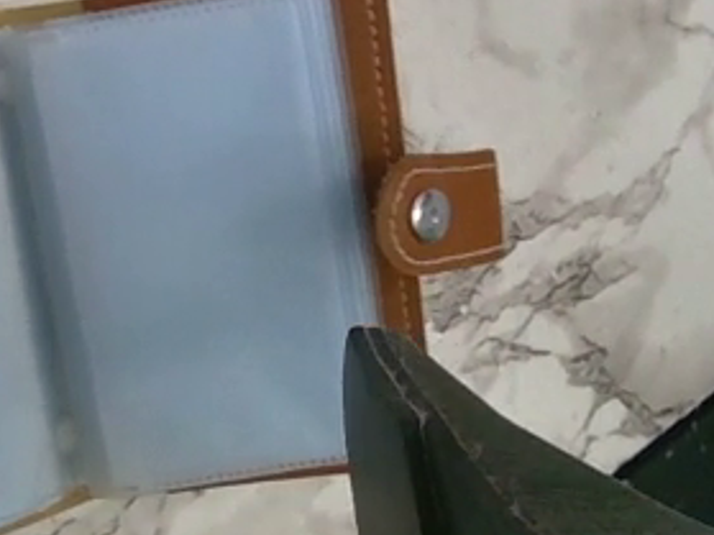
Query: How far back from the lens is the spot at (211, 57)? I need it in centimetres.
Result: 20.8 cm
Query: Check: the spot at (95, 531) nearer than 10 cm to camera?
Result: no
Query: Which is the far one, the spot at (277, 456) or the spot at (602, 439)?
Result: the spot at (602, 439)
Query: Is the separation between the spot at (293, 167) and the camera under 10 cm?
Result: no
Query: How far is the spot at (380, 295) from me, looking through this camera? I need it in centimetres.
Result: 22.3 cm
